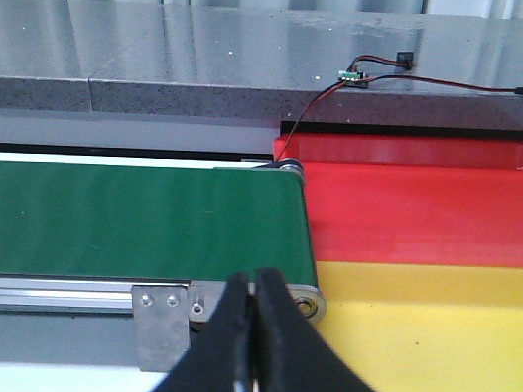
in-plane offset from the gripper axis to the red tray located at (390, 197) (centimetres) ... right: 14.5 / down: 13.5
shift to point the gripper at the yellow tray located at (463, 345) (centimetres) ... right: 14.3 / down: 15.7
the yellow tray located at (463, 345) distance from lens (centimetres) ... 33.8
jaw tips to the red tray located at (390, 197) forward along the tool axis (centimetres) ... 38.7
